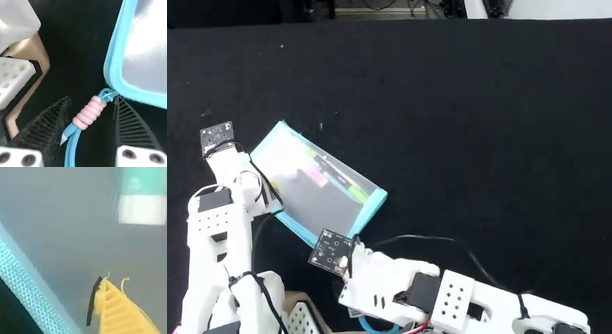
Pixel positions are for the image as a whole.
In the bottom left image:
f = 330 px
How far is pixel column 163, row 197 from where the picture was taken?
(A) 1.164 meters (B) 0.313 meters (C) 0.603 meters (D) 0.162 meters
(D) 0.162 meters
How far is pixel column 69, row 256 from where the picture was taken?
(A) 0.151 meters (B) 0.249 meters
(A) 0.151 meters
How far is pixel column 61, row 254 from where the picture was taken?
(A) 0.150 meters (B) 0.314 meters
(A) 0.150 meters
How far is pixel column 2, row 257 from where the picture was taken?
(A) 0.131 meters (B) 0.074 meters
(A) 0.131 meters
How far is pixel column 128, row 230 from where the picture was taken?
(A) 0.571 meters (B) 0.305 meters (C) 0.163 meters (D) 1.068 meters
(C) 0.163 meters
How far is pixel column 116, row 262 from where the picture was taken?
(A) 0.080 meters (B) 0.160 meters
(B) 0.160 meters
